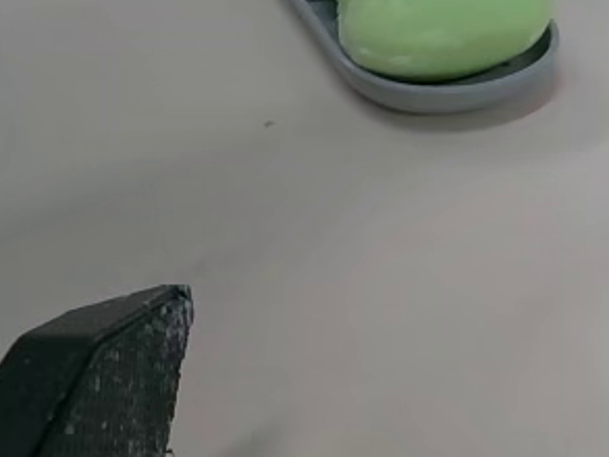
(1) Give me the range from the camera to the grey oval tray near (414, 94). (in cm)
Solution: Approx. 18.7 centimeters.
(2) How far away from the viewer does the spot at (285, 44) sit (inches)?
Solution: Approx. 8.6 inches.
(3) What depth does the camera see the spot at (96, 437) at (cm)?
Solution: Approx. 7.4 centimeters.
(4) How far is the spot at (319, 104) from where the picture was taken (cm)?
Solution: Approx. 19.8 centimeters.
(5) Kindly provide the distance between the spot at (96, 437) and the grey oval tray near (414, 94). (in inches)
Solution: Approx. 5.1 inches.
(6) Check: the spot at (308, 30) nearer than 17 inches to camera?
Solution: Yes.
